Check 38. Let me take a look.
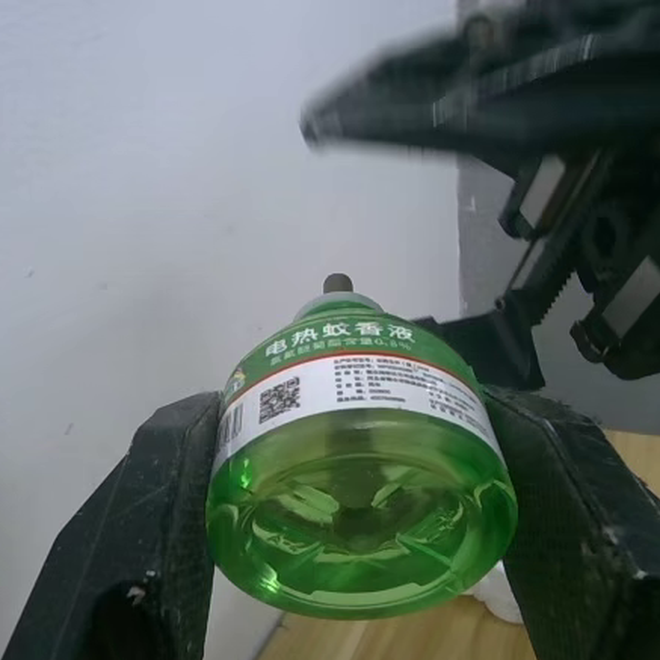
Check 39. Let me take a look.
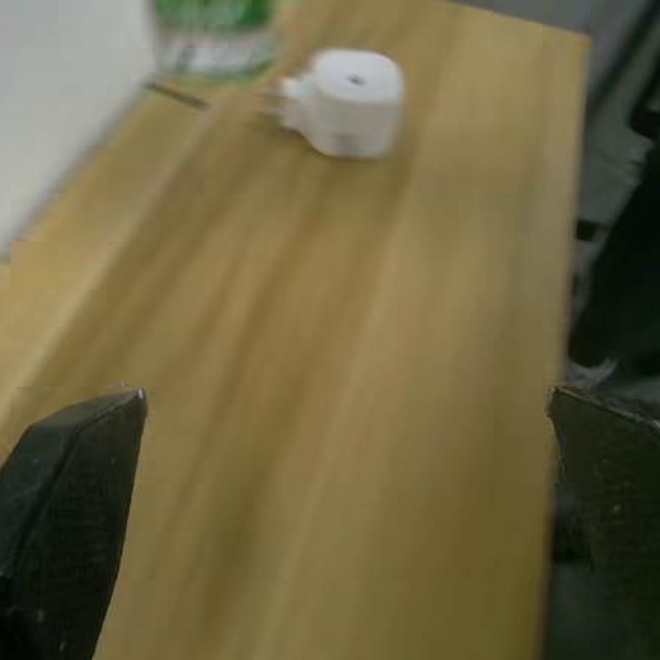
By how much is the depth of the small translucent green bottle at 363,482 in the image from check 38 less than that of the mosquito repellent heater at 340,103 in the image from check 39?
10.7 inches
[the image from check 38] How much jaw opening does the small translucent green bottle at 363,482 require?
roughly 1.8 inches
